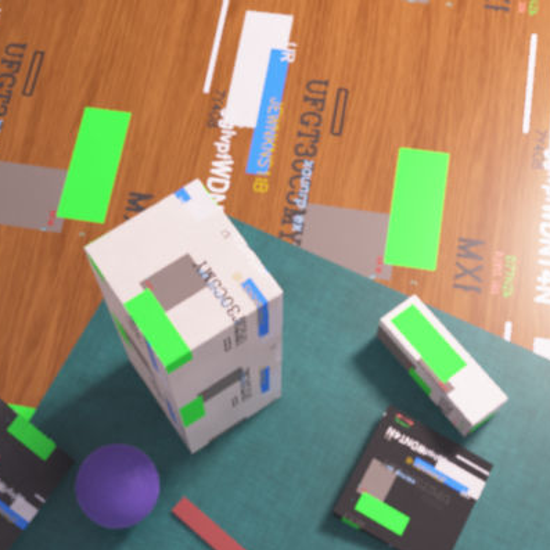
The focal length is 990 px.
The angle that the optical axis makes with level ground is 66°.
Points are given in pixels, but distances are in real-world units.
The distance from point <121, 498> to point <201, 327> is 19 cm.
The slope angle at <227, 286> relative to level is 0°.
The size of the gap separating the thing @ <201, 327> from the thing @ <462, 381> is 10 cm.
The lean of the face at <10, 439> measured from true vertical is 39°.
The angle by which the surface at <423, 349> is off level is 0°.
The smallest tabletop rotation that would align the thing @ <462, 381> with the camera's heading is 38°.
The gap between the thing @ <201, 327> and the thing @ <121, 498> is 3 cm.
